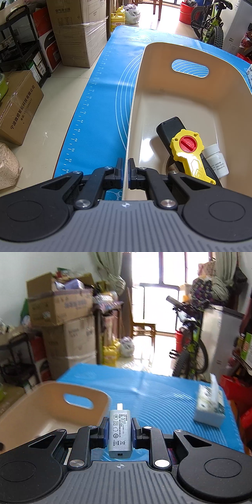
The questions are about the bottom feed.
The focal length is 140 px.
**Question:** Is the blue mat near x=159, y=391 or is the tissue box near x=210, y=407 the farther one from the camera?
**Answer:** blue mat

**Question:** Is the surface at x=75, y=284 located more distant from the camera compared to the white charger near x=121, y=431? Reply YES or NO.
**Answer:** YES

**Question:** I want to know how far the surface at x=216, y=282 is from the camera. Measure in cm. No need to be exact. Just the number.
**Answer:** 126

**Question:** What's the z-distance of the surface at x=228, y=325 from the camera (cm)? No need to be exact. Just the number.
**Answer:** 105

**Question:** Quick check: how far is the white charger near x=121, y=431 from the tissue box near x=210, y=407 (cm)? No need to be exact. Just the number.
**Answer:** 34

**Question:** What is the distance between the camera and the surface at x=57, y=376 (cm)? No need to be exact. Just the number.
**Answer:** 113

